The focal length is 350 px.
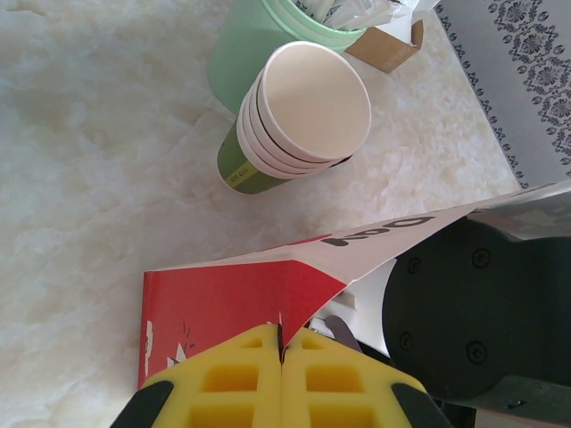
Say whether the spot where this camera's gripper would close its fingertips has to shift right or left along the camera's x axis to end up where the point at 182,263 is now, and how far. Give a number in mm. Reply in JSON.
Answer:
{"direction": "left", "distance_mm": 93}

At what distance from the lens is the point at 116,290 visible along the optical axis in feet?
0.99

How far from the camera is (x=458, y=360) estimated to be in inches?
4.06

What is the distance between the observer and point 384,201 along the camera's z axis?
462 millimetres

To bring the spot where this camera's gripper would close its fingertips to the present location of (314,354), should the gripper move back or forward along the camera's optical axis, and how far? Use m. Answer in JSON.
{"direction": "back", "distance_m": 0.019}

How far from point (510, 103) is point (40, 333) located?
781 millimetres

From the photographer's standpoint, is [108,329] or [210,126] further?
[210,126]

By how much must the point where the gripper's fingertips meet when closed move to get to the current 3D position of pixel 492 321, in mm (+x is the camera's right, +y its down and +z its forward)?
(58, -5, 3)

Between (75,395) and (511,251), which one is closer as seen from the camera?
(511,251)

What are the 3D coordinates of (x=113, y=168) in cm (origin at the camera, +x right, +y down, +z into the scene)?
(-15.3, -4.4, 32.2)

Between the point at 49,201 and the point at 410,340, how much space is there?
0.30 m

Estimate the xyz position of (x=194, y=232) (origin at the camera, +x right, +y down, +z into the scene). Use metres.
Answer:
(-0.084, 0.015, 0.343)

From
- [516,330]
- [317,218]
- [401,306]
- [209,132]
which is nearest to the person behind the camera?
[516,330]

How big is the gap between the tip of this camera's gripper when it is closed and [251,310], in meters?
0.02

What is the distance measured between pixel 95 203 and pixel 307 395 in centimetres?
30.3

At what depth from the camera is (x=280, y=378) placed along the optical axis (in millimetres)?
66

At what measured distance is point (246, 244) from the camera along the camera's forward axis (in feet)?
1.20

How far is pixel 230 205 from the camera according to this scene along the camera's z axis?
36.6 cm

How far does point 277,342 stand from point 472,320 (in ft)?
0.20

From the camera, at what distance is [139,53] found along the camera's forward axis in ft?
1.16

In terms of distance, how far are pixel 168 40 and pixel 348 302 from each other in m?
0.33

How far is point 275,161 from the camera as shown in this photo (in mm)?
257

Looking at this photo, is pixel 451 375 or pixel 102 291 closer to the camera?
pixel 451 375

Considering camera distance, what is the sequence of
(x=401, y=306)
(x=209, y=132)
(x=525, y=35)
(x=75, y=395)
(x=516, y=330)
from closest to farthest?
(x=516, y=330)
(x=401, y=306)
(x=75, y=395)
(x=209, y=132)
(x=525, y=35)

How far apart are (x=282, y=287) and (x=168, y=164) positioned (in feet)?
0.92

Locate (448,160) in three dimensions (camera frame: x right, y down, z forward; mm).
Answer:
(260, -86, 538)

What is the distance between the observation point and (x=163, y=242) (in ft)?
1.08
